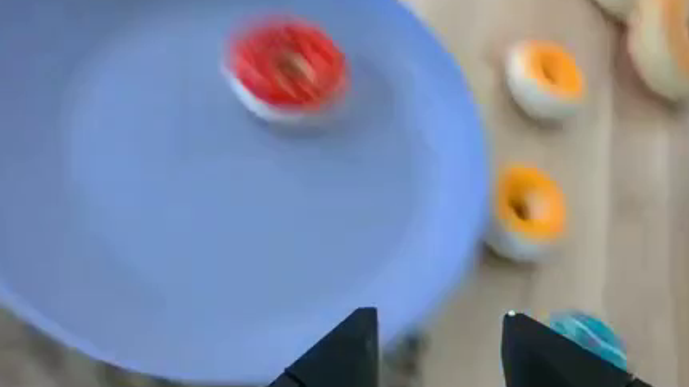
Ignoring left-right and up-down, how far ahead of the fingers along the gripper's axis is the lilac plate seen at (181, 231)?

The forward distance from the fingertips along the tool axis to the lilac plate is 0.086m.

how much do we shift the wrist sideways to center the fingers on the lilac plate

The lateral shift required before the jaws line up with the lilac plate is 0.092m to the left.

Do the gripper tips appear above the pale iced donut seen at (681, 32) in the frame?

No.

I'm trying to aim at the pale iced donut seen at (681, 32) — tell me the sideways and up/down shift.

For a straight-on approach to the pale iced donut seen at (681, 32), shift the end effector 0.164m to the right and 0.071m up.

